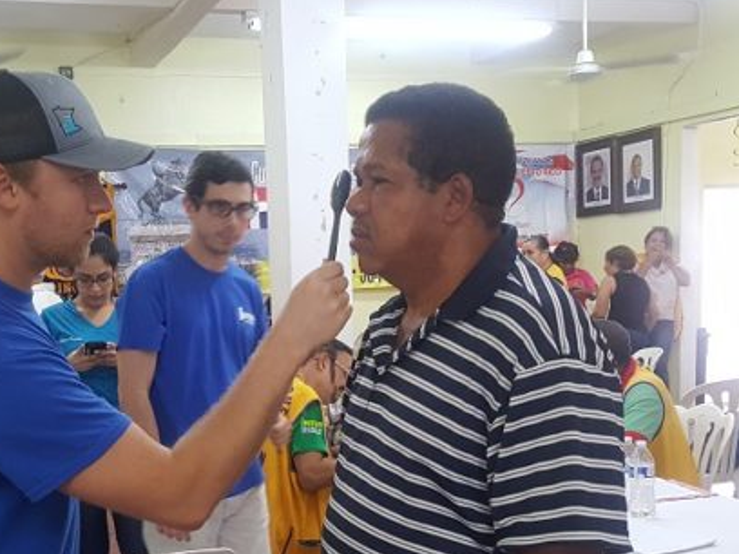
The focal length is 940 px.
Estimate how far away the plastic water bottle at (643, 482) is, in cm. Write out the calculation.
Opposite edges: (639, 437), (643, 517)
Physical size ≈ 20.1 cm
Size in the image = √((643 - 639)² + (517 - 437)²) = 80 px
Distance = focal length × physical size / size in the image = 940 × 20.1 / 80 = 236.2 cm
